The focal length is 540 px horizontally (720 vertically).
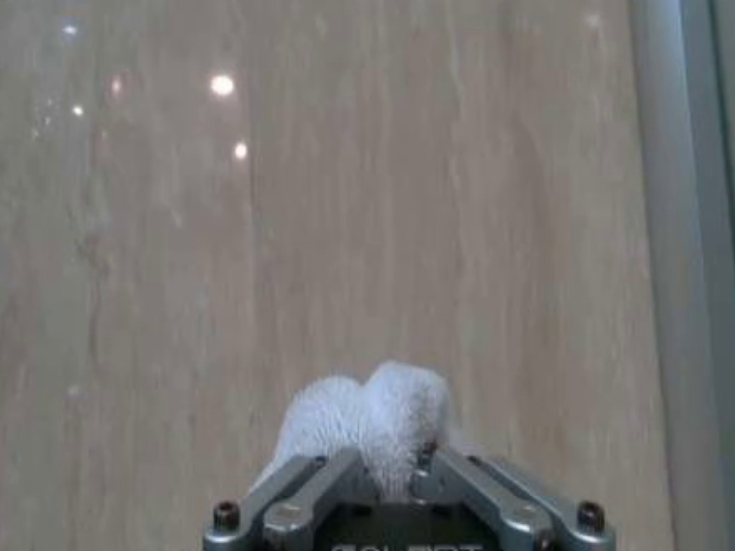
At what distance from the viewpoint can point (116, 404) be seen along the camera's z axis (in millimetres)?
355

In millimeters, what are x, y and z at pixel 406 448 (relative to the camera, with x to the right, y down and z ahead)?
(14, 44, 186)

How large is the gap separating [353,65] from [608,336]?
238mm

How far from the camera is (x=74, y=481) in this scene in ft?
1.141

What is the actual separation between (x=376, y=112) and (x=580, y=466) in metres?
0.238

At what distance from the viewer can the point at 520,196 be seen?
402 millimetres

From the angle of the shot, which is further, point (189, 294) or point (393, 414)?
point (189, 294)

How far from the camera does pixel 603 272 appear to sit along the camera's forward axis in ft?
1.326

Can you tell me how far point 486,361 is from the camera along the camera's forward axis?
1.269ft

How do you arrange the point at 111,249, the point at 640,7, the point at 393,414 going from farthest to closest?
the point at 640,7 > the point at 111,249 > the point at 393,414

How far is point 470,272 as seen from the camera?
392 millimetres

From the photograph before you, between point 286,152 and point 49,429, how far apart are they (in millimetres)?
206

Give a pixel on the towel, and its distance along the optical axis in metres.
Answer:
(375, 414), 0.191 metres

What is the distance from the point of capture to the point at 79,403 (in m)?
0.353

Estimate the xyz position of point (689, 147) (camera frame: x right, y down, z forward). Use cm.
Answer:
(23.4, -7.0, 39.5)

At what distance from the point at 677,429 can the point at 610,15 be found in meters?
0.239

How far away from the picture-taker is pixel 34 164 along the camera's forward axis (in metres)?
0.361

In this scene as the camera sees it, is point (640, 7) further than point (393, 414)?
Yes
